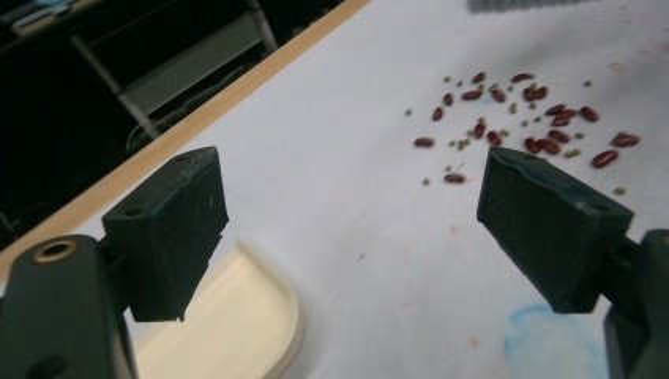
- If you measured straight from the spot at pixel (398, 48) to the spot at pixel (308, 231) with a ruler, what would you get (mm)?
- 267 mm.
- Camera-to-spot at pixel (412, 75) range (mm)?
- 361 mm.
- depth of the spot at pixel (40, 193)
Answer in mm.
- 1493 mm.
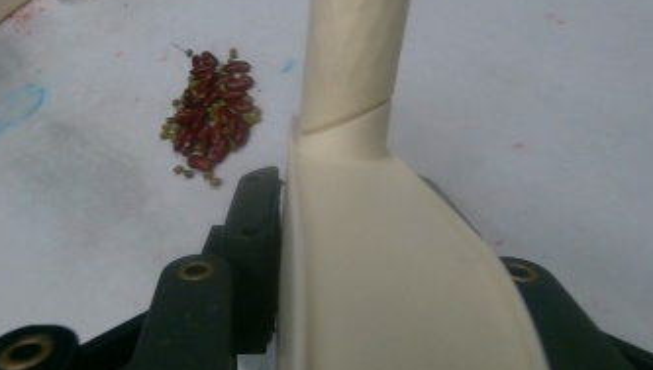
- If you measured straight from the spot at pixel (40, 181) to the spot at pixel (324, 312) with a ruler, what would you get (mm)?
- 244 mm.
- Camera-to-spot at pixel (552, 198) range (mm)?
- 170 mm.
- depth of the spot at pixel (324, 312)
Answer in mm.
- 69 mm.
